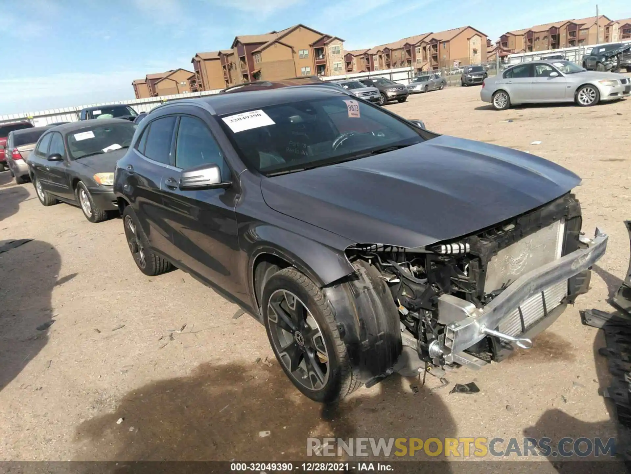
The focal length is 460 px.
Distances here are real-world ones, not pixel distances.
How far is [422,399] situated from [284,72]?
5914 centimetres

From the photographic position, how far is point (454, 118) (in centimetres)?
1548

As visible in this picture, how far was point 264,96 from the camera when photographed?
152 inches

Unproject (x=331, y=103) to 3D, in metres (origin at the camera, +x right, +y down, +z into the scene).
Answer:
(0.14, -1.13, 3.89)

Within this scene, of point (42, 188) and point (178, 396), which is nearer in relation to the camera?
point (178, 396)

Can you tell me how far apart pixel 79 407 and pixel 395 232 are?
8.46 feet

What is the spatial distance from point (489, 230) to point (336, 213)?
83cm

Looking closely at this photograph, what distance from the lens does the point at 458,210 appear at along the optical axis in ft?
7.87

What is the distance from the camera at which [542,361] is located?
3.04 meters

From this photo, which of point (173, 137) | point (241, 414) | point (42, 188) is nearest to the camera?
point (241, 414)

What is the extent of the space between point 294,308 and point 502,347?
1.21 m

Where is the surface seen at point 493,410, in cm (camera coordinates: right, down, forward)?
(105, 102, 269)

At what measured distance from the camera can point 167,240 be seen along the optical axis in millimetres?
4188

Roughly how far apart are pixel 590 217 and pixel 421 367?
361 centimetres

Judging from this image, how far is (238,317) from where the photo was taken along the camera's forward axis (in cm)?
413

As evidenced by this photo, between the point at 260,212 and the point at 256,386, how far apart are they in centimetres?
124

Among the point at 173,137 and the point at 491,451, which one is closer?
the point at 491,451

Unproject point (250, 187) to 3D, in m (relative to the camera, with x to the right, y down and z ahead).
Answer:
(-0.42, -0.32, 2.95)

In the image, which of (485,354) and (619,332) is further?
(619,332)

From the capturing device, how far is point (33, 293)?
532 centimetres

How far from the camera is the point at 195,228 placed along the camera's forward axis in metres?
3.56

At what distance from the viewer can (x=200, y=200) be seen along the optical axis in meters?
3.37

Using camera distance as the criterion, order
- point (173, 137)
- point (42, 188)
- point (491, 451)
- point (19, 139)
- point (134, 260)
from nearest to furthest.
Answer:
point (491, 451)
point (173, 137)
point (134, 260)
point (42, 188)
point (19, 139)
